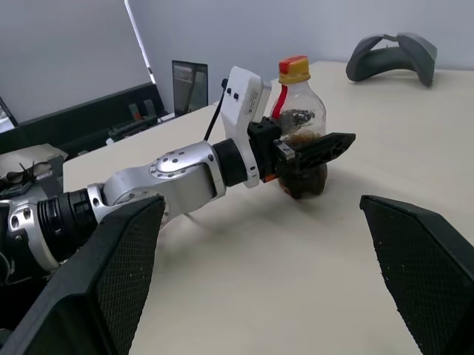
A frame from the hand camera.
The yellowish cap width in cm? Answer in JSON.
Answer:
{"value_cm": 2.8}
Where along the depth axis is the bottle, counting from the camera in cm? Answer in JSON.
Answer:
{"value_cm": 29.8}
